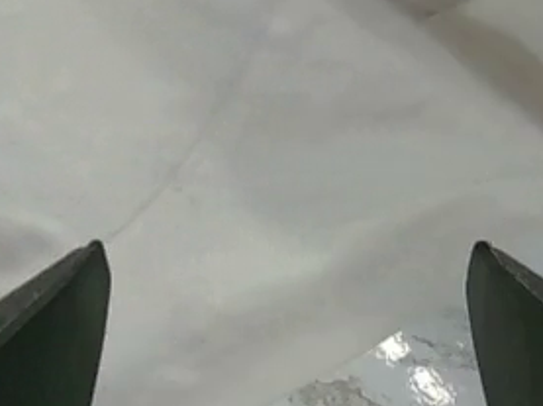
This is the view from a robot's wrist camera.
How far does the camera sit from point (502, 12)?
0.196 m.
How far does the camera sit from point (310, 132)?
0.239 m.
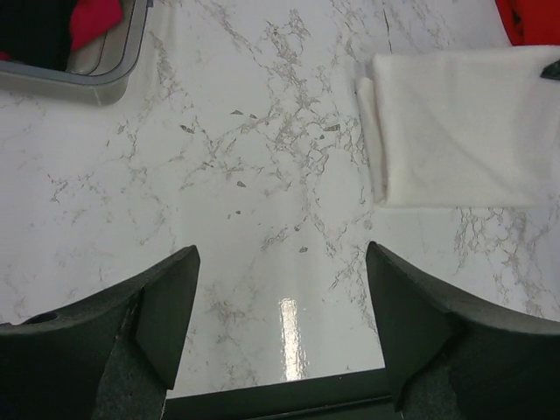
How far does the camera sit from point (489, 171)?
0.471 m.
How far does the camera sit from point (397, 300)?
0.108 m.
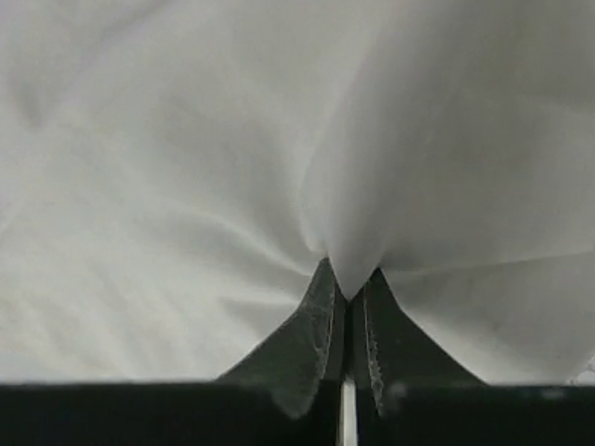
How far does the camera sit from point (267, 349)?
0.093 m.
How far does the camera sit from point (200, 373)?
0.189 m.
